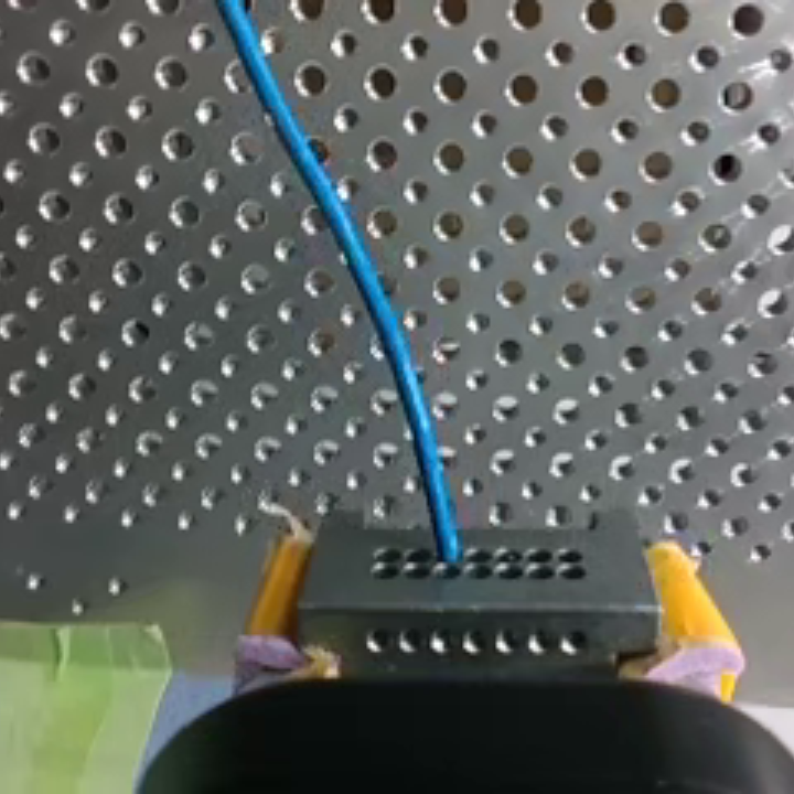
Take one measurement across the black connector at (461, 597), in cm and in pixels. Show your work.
Actual size ~ 3.9 cm
Opposite edges: (299, 597), (653, 597)
Size in the image = 653 - 299 = 354 px
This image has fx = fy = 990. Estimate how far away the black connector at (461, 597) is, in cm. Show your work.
Depth = focal length * actual size / size in the image = 990 * 3.9 / 354 = 10.9 cm
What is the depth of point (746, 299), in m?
0.304
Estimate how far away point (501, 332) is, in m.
0.313
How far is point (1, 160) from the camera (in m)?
0.297
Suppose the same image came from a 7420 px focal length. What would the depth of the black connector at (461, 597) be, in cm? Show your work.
Depth = focal length * actual size / size in the image = 7420 * 3.9 / 354 = 81.7 cm
